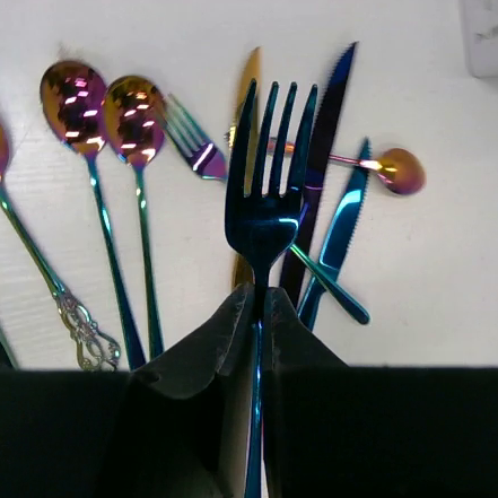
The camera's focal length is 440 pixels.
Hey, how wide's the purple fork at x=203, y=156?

Something like 2.1 cm.

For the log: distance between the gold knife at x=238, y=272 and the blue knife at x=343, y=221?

Straight line: 8.8 cm.

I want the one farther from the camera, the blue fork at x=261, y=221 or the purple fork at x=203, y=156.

My answer is the purple fork.

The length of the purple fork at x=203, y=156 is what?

About 6.0 cm, I think.

